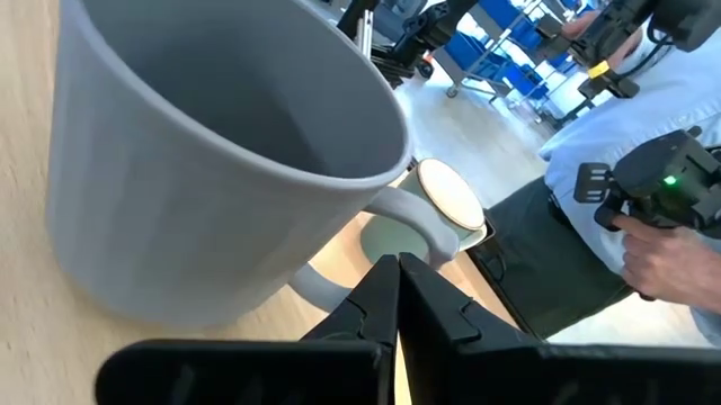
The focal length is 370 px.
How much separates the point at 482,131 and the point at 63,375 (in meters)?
3.765

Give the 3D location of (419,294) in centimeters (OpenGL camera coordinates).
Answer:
(1.2, -1.8, -7.6)

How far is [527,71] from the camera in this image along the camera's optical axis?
12.748ft

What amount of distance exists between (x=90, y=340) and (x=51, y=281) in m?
0.048

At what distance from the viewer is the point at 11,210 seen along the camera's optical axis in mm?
246

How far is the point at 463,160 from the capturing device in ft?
9.678

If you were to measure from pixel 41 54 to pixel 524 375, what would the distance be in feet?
1.507

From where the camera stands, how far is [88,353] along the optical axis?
22.4 cm

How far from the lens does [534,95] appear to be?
3.962m

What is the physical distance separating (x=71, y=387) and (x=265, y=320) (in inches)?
5.11

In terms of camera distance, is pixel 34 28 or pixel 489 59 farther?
pixel 489 59

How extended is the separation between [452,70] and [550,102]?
3.699ft

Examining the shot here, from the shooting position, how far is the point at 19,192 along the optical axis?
25.6 centimetres

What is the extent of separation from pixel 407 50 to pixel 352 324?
2.865ft

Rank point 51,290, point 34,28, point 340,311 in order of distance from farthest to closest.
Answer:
point 34,28 > point 51,290 > point 340,311

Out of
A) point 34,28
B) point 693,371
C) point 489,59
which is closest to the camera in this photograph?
point 693,371

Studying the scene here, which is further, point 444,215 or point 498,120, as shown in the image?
point 498,120

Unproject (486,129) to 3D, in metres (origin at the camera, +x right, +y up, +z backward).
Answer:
(1.239, 0.777, -3.685)

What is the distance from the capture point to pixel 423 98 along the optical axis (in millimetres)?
3303

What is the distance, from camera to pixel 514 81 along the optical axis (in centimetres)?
398.6

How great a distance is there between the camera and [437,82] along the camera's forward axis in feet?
12.597

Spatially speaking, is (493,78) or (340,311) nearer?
(340,311)

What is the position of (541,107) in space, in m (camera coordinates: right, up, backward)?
(1.945, 1.088, -3.970)
